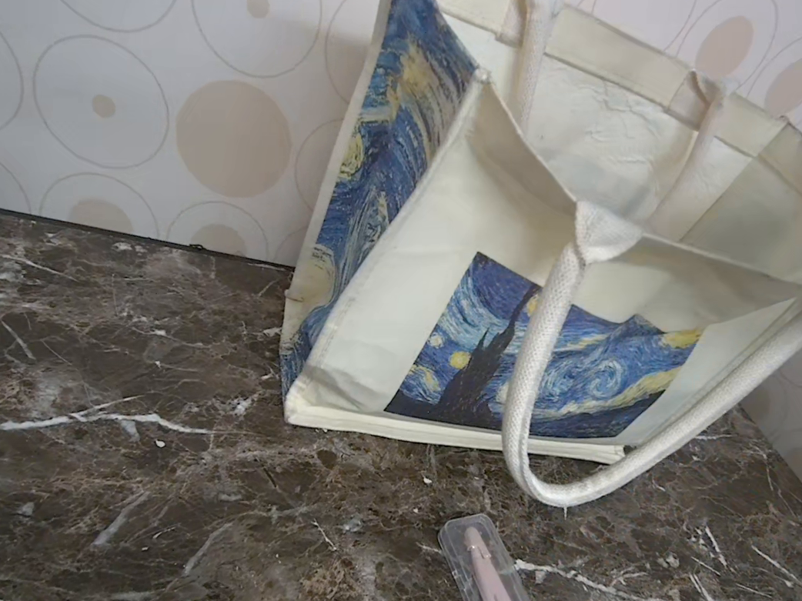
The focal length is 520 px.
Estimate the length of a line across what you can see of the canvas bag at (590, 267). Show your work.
True size ≈ 32.0 cm
Opposite edges: (523, 485), (658, 51)
Apparent size = √((658 - 523)² + (485 - 51)²) = 455 px
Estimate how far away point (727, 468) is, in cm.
60.6
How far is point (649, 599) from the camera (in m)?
0.428
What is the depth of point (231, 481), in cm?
36.1
